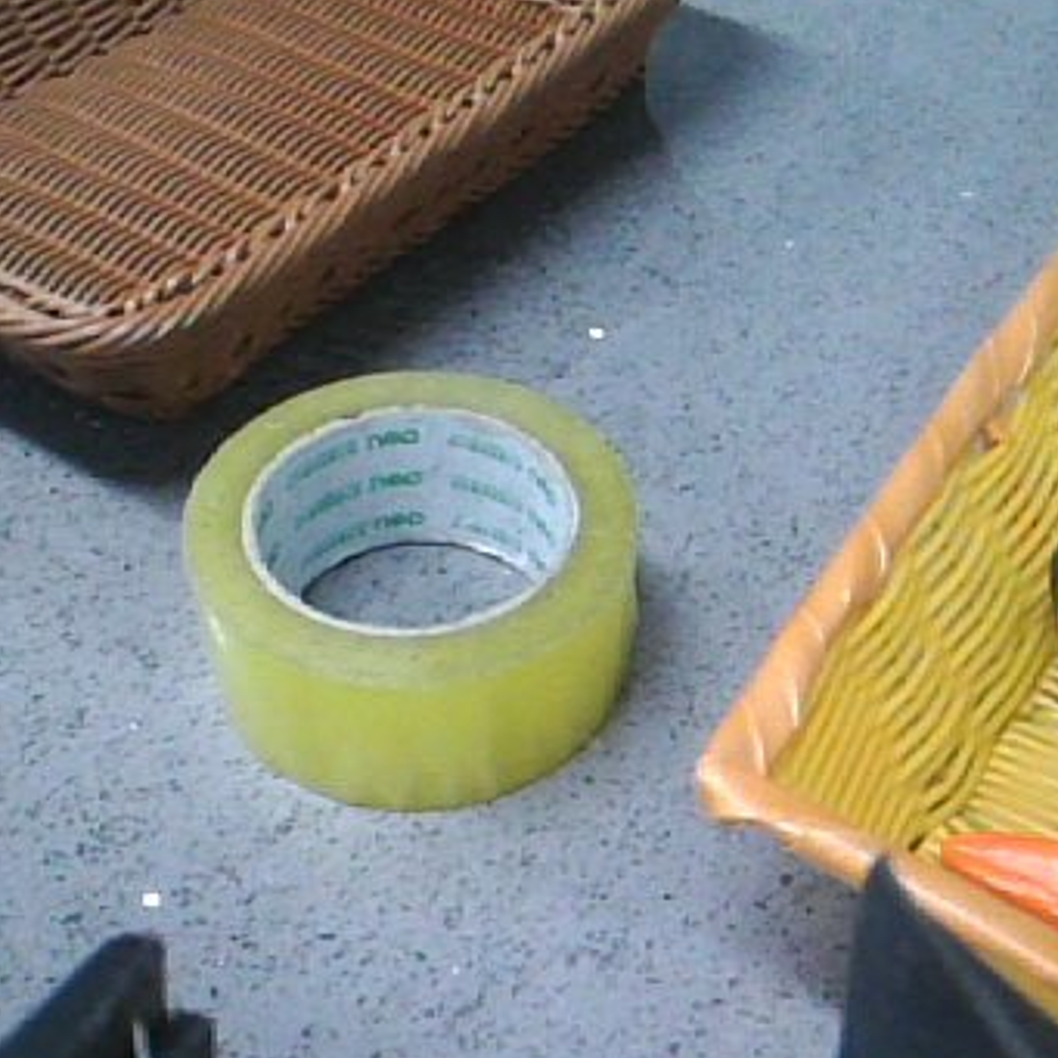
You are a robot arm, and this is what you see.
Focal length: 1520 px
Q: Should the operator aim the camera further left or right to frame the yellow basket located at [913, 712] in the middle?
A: Right
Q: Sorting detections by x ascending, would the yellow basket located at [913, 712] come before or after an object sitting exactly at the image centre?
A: After
